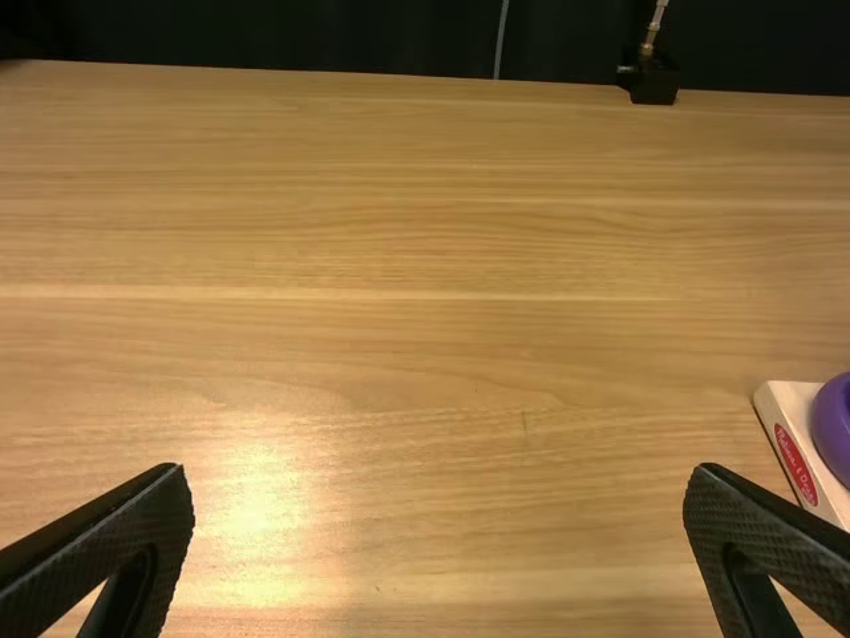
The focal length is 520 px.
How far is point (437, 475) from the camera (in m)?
0.227
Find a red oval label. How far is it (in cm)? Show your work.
Position in the image: (798, 471)
Edges: (775, 425), (815, 505)
Size in pixels = sqrt((815 - 775)**2 + (505 - 425)**2) = 89 px
True size ~ 3.7 cm
Depth = focal length * true size / size in pixels = 520 * 3.7 / 89 = 21.6 cm
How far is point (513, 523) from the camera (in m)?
0.214
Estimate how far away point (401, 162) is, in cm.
42.5
